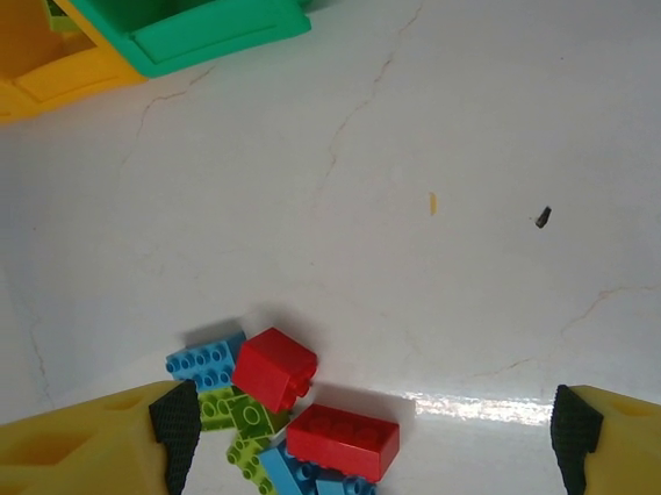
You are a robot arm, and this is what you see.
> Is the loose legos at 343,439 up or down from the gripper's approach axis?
Down
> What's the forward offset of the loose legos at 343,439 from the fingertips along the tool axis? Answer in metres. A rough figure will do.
0.12 m
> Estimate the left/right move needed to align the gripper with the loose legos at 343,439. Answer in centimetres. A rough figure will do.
Left 2 cm
